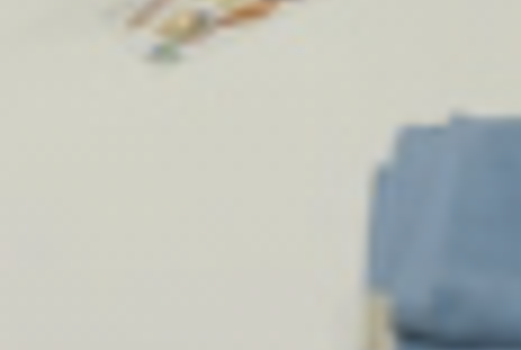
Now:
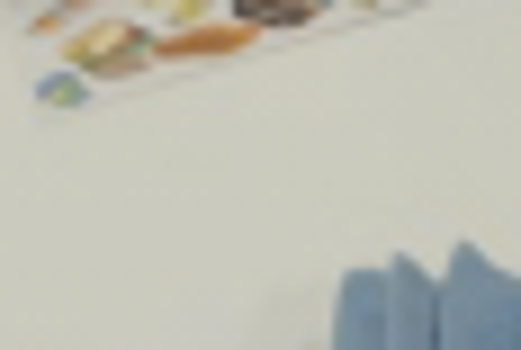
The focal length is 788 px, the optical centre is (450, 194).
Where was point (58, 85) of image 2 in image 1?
[160, 54]
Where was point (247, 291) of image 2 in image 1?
[299, 125]
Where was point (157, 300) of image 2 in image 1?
[251, 138]
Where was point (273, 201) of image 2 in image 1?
[306, 84]
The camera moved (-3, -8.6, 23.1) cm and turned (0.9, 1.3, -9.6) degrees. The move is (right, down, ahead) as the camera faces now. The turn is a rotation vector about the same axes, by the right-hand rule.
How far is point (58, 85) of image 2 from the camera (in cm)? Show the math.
In image 1: (160, 54)
Lens distortion: too large to triangulate
Estimated depth ≈ 34.0 cm
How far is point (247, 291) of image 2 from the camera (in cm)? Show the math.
In image 1: (299, 125)
Lens distortion: too large to triangulate
Estimated depth ≈ 26.2 cm
